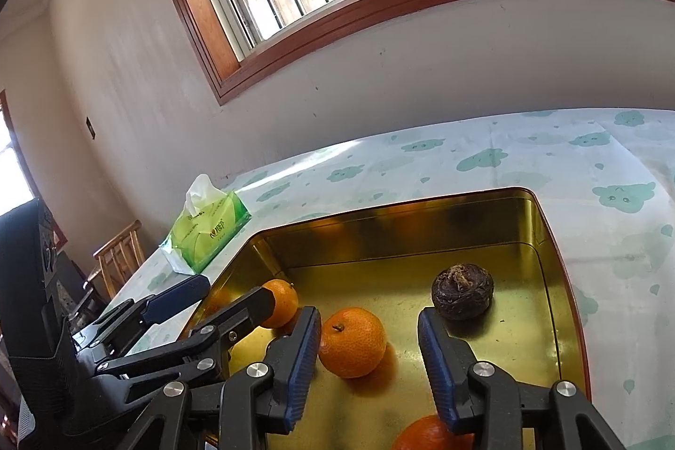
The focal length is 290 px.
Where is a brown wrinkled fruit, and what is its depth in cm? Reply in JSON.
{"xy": [462, 293], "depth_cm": 15.3}
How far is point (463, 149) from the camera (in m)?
0.353
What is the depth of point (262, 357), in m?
0.195
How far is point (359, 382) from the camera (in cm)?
15.6
